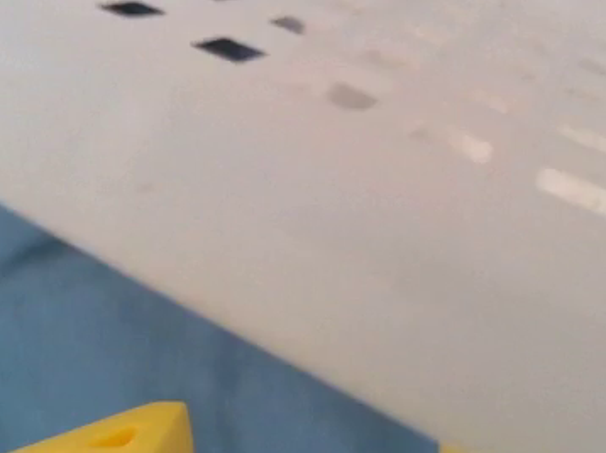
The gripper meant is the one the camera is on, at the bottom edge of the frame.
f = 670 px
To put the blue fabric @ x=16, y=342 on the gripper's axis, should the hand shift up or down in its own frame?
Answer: down
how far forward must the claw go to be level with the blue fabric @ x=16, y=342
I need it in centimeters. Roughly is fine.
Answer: 8 centimeters
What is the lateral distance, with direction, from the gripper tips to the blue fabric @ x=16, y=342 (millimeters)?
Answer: 86 millimeters left
